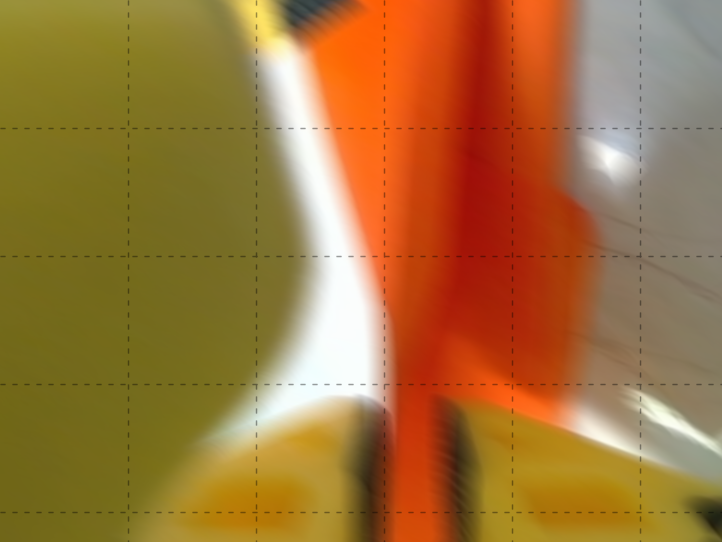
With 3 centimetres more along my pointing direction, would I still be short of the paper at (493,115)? No.
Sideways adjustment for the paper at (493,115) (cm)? 1.1 right
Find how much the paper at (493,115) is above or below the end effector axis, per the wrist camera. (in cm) 4.2 up
